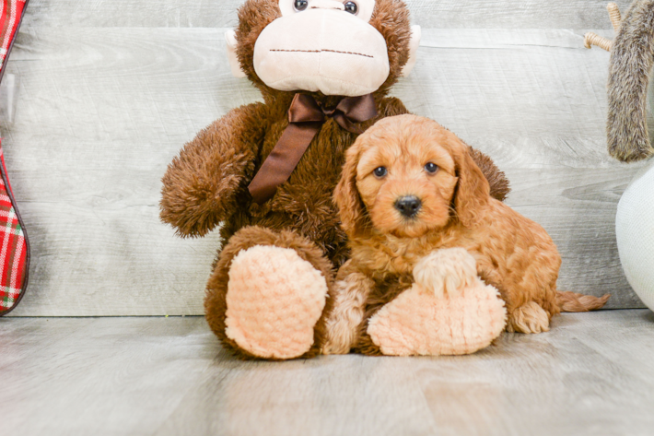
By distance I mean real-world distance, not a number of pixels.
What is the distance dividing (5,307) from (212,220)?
46cm

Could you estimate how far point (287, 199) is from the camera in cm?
94

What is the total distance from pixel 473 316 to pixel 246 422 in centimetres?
34

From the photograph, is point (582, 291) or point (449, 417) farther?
point (582, 291)

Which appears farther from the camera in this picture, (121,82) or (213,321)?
(121,82)

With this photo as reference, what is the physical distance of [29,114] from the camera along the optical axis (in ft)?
3.94

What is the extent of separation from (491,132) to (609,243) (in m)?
0.31

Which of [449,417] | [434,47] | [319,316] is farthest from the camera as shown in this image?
[434,47]

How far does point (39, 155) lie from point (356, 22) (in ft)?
2.22

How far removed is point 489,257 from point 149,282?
65 centimetres

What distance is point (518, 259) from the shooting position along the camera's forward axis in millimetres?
912

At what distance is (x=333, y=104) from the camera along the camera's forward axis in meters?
0.97

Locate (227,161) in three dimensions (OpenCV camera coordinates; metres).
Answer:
(-0.15, -0.08, 0.94)

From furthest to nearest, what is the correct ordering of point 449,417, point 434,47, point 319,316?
point 434,47 > point 319,316 > point 449,417

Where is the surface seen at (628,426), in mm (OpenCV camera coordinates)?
(276, 190, 566)

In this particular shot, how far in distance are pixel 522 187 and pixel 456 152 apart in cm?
40

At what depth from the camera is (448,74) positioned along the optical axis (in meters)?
1.17

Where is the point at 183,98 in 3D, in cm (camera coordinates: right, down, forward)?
(-27, -23, 118)

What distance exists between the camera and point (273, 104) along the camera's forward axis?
1.00 meters

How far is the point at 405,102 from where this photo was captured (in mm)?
1172

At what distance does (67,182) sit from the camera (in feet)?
3.93

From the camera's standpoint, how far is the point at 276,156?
3.10 ft

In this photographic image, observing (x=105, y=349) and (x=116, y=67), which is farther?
(x=116, y=67)
